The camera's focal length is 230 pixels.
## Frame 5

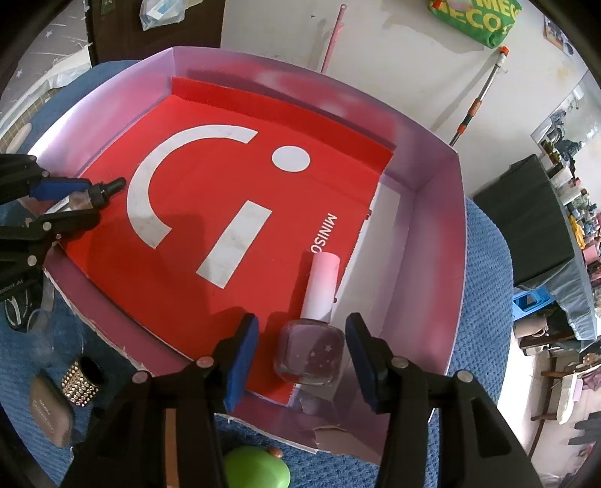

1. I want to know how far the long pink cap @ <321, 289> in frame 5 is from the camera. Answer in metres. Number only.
0.130
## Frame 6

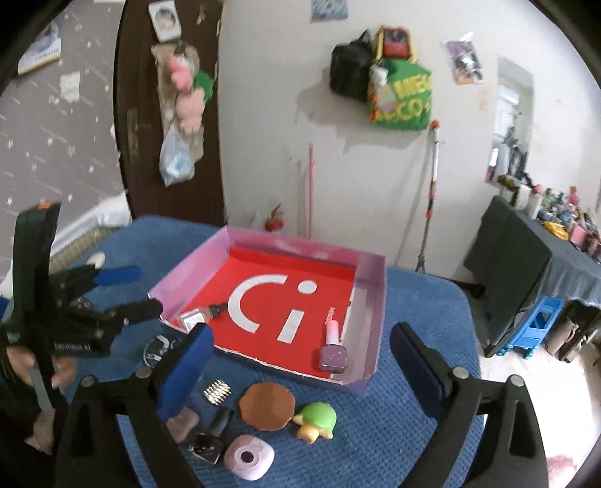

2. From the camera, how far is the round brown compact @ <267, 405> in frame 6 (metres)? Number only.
0.212
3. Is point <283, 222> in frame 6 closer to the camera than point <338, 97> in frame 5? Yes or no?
no
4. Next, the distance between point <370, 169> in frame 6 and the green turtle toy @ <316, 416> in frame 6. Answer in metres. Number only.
1.295
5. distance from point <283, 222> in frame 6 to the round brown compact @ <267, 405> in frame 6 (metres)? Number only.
1.418
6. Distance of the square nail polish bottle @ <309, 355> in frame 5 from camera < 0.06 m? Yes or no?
no
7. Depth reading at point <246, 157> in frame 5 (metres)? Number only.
0.175
